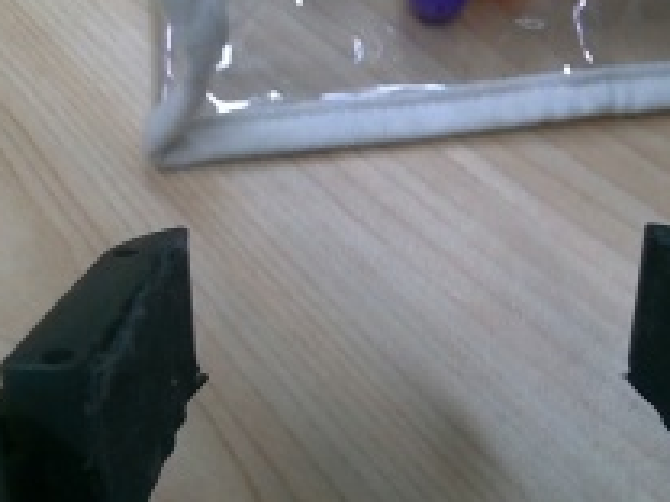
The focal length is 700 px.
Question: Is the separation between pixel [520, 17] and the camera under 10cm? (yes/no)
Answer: No.

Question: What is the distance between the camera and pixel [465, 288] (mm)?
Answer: 141mm.

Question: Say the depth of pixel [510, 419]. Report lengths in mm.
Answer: 132mm.

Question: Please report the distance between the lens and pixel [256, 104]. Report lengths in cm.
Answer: 15cm.

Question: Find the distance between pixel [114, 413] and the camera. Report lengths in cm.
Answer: 7cm.

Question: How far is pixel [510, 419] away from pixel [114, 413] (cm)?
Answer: 9cm.

